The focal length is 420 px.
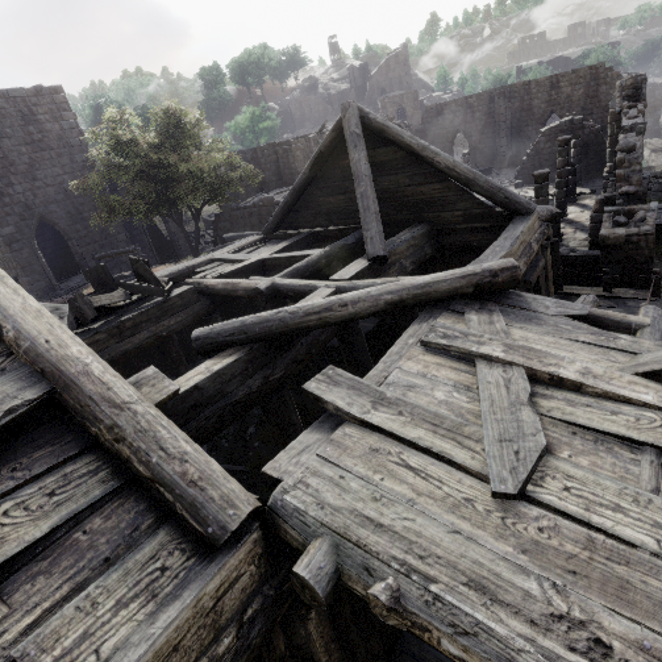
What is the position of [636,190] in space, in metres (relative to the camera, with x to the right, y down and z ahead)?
(10.12, -4.68, 13.59)

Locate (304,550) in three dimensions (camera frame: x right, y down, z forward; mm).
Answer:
(-192, 1634, 3198)

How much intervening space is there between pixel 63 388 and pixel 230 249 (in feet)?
34.1

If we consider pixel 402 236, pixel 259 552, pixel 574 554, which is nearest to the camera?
pixel 574 554

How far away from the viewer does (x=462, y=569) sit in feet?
9.24

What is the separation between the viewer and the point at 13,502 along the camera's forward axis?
120 inches

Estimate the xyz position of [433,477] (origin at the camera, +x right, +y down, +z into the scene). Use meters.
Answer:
(0.83, 1.17, 3.41)

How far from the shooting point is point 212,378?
573 cm

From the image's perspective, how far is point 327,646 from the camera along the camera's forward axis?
374cm

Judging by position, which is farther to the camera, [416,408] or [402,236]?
[402,236]

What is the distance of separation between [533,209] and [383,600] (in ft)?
29.4

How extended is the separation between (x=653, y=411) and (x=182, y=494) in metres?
4.10

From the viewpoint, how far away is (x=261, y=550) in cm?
319

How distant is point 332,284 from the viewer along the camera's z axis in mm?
7911

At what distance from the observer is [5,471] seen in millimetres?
3201

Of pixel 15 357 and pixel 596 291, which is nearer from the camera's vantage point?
pixel 15 357

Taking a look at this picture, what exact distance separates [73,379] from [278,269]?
26.6ft

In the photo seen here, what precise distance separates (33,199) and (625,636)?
87.2ft

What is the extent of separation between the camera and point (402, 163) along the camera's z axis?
1067cm

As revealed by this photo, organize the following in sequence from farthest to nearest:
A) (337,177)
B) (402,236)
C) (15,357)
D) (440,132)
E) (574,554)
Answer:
(440,132), (337,177), (402,236), (15,357), (574,554)

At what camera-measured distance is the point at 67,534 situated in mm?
3031

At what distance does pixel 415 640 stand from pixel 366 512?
2.89m

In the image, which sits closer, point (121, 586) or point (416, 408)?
point (121, 586)
